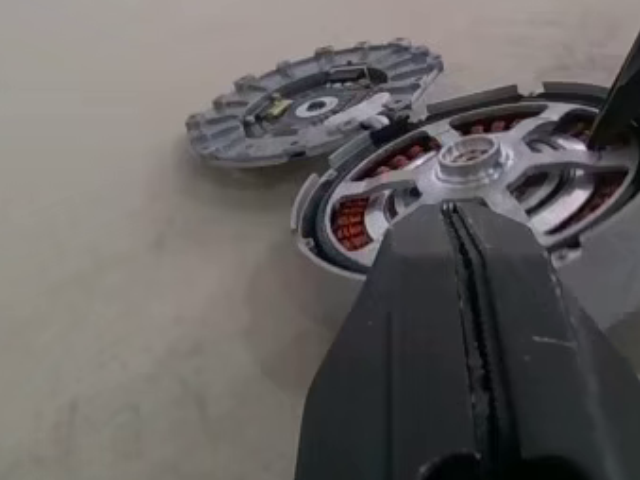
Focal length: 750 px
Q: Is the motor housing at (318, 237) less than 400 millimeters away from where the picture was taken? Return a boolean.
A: True
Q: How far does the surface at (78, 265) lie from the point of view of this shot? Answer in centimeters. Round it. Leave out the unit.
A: 22
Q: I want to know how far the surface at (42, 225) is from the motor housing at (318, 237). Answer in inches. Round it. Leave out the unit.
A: 4
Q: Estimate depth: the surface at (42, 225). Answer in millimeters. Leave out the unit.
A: 238
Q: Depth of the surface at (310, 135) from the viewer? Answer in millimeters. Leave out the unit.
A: 231
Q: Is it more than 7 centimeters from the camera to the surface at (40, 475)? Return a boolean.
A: True
